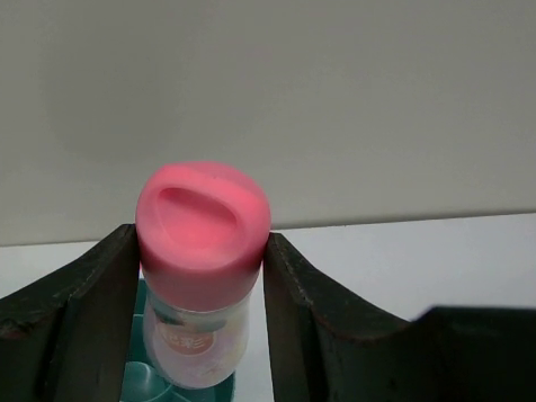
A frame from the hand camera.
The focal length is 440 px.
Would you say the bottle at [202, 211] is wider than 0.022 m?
yes

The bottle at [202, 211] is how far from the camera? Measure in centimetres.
13.9

